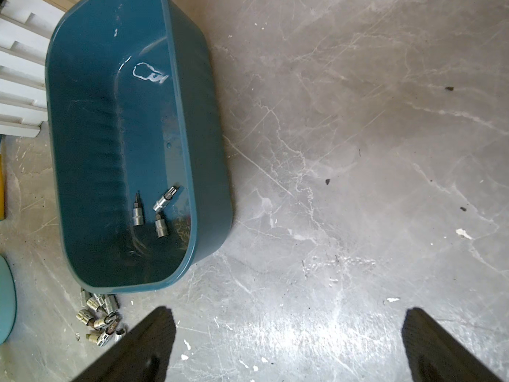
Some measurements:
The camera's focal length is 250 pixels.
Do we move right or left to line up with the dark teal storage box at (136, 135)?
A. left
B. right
A.
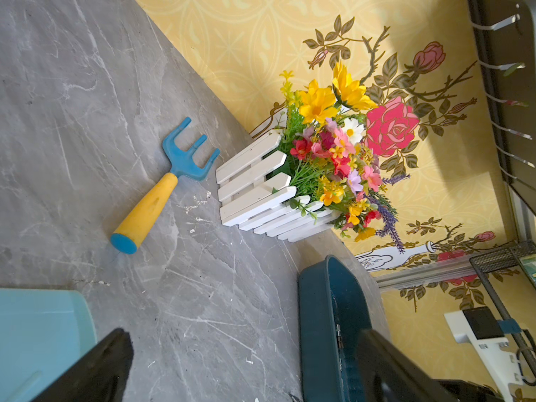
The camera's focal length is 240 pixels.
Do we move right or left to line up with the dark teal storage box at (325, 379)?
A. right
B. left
A.
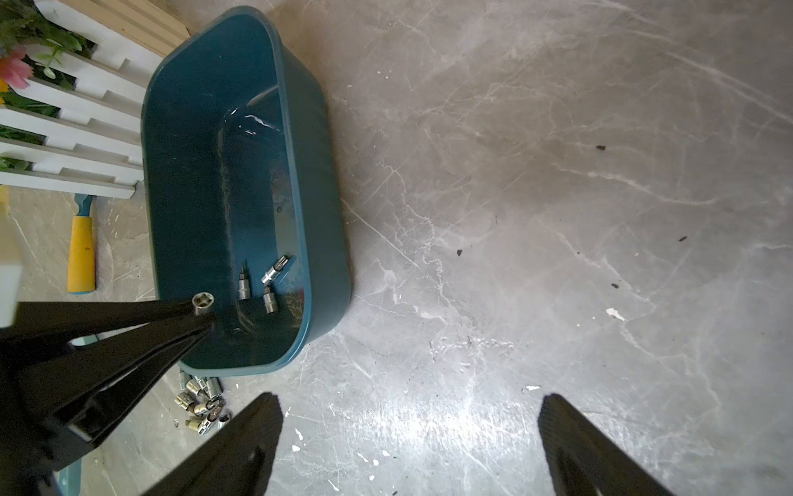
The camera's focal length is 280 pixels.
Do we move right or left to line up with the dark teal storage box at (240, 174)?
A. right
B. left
B.
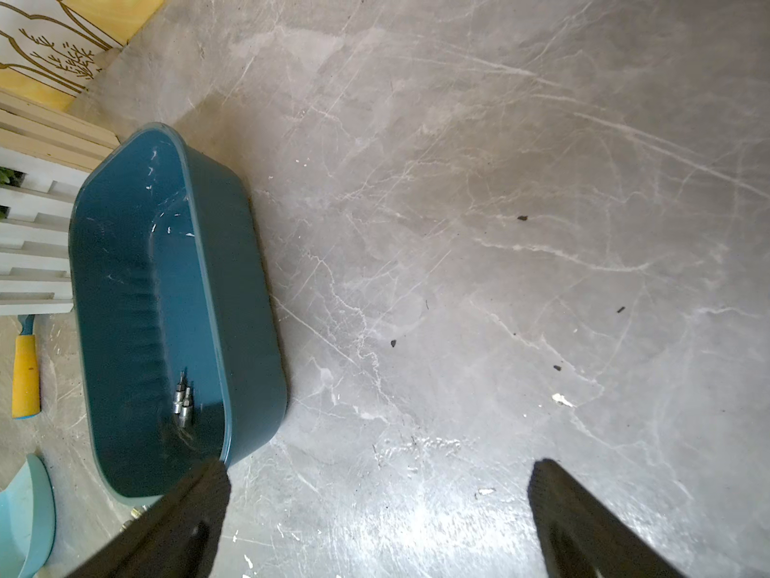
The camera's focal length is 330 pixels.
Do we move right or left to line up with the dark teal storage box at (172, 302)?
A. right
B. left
B.
